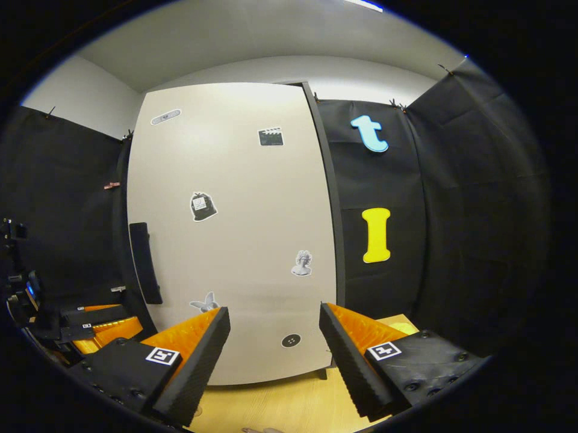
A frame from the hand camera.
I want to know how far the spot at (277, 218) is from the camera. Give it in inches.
About 13.0 in.

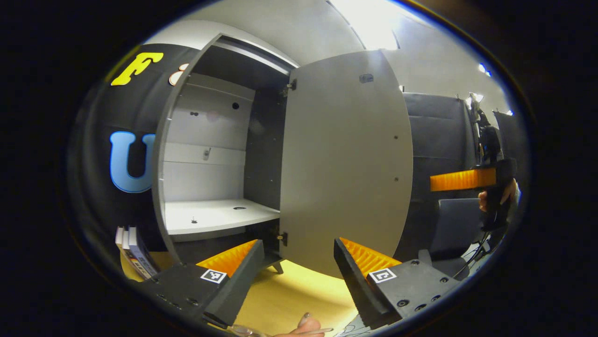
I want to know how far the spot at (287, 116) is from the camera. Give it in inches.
About 18.2 in.

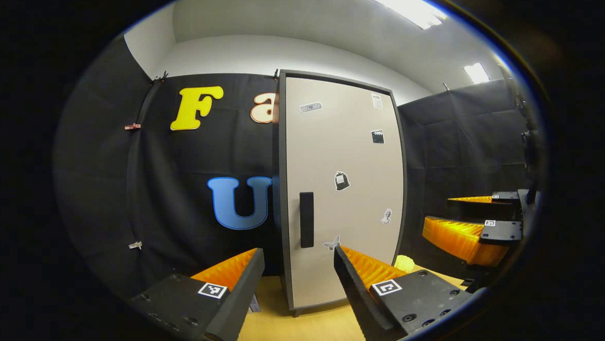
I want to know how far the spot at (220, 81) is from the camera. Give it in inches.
About 30.5 in.

